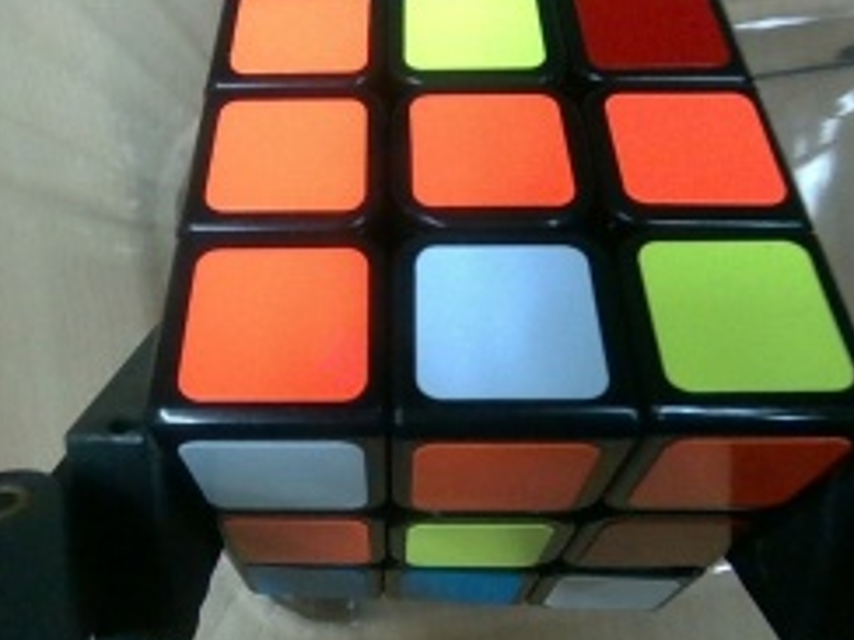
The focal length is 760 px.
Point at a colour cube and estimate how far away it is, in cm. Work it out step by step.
Pixel: (512, 361)
Edge pixels: (169, 293), (838, 293)
Span in pixels = 838 - 169 = 669 px
True span ≈ 6.3 cm
Distance = focal length × true span / span in pixels = 760 × 6.3 / 669 = 7.2 cm
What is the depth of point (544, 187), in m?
0.078
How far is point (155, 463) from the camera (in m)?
0.069
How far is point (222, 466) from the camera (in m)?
0.071
